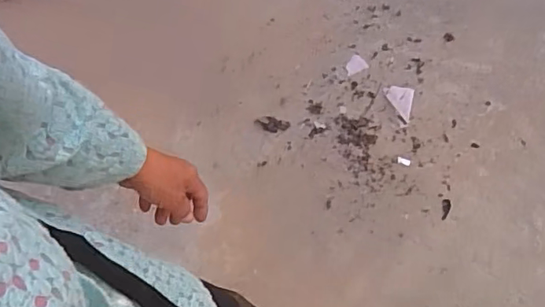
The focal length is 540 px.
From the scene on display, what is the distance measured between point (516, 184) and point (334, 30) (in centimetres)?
59.7

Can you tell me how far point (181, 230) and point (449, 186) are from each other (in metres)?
0.61

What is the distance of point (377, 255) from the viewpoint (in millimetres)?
1173

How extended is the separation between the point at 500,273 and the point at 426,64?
21.42 inches

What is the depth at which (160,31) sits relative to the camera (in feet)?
4.73

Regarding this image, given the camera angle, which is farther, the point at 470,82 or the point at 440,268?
the point at 470,82

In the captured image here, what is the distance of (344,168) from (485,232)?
352mm

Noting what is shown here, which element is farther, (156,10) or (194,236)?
(156,10)

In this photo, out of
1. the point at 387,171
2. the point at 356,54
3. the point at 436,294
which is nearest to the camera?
the point at 436,294

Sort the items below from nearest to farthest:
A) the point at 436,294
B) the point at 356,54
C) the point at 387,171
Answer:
1. the point at 436,294
2. the point at 387,171
3. the point at 356,54

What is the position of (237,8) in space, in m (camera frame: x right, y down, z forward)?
(-0.089, -0.383, 1.470)

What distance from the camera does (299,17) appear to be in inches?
56.49

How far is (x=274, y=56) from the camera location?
1395 mm

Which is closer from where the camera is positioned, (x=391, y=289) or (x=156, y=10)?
(x=391, y=289)

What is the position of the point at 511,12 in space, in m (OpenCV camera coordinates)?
(0.629, -0.373, 1.378)

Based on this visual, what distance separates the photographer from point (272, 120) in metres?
1.32

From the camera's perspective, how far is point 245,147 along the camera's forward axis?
1307 millimetres

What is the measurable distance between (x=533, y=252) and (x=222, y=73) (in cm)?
85.2

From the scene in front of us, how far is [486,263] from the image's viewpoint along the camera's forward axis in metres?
1.13

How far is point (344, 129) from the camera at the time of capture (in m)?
1.30

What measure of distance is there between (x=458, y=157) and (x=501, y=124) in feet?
0.46

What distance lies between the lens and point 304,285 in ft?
3.83

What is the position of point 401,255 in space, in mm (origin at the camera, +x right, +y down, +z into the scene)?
(285, 225, 1163)
